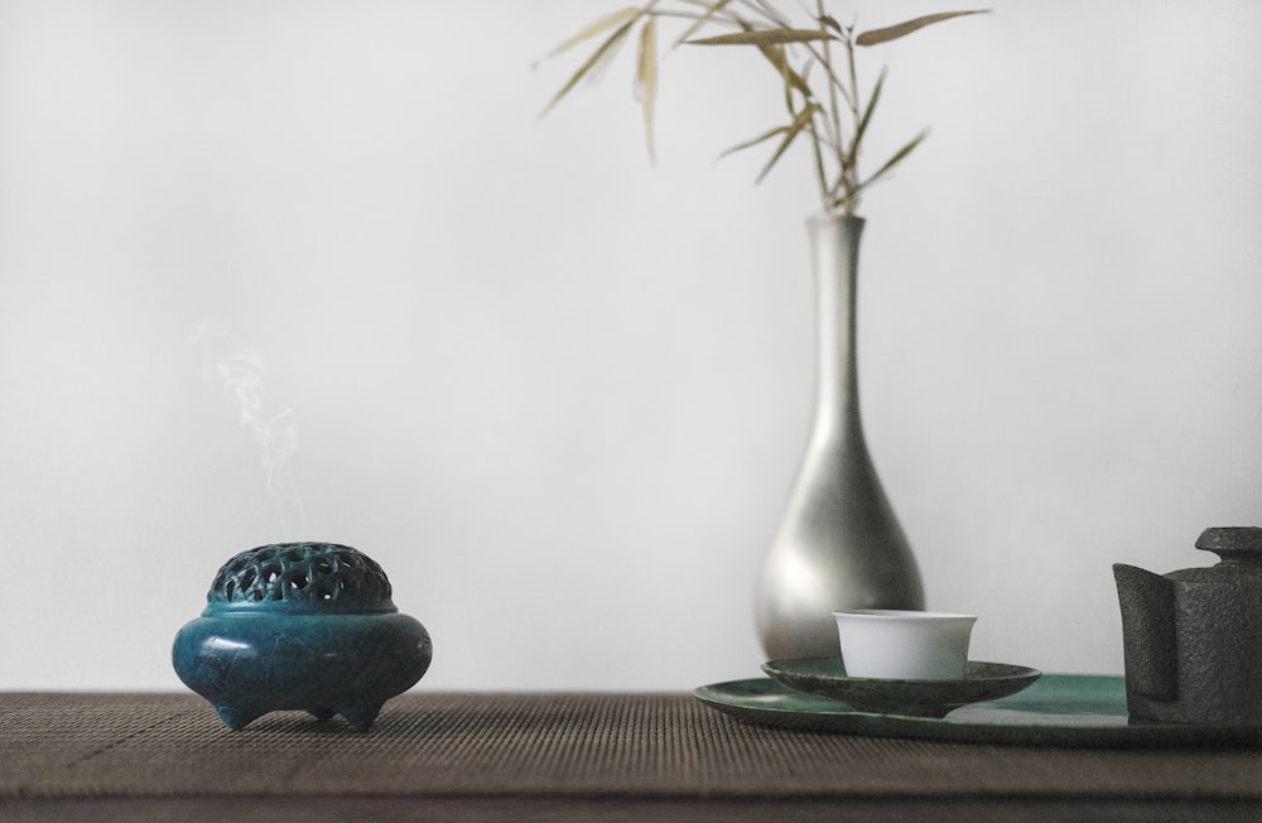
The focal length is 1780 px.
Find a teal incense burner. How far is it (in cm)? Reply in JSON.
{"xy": [300, 636], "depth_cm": 73.3}
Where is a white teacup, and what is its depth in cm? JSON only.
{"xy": [904, 644], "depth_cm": 74.5}
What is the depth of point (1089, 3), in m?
1.058
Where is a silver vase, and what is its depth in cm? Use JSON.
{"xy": [834, 486], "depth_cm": 89.2}
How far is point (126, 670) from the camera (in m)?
1.046
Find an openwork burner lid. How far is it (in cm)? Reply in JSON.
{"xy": [302, 581], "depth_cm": 75.5}
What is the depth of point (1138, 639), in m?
0.736
